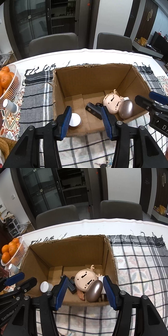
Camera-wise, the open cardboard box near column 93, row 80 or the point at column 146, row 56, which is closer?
open cardboard box near column 93, row 80
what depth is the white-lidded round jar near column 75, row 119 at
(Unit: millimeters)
203
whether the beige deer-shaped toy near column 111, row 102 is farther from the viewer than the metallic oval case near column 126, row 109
yep
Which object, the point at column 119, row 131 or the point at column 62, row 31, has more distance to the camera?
point at column 62, row 31
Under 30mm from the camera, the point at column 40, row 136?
nope
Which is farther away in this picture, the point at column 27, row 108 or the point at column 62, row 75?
point at column 27, row 108
